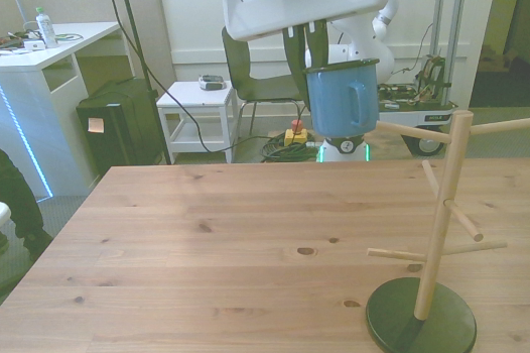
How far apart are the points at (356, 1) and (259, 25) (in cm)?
12.1
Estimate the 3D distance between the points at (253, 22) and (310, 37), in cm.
7.6
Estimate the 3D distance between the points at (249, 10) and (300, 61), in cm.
8.9
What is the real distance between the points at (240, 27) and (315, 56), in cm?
10.6
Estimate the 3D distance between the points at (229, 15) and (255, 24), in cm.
3.8
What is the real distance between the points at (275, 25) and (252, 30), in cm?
3.2
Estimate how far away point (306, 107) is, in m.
0.485
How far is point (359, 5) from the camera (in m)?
0.422
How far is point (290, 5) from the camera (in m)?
0.455
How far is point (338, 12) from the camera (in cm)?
43.5
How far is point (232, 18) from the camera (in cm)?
49.2
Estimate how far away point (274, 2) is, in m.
0.463
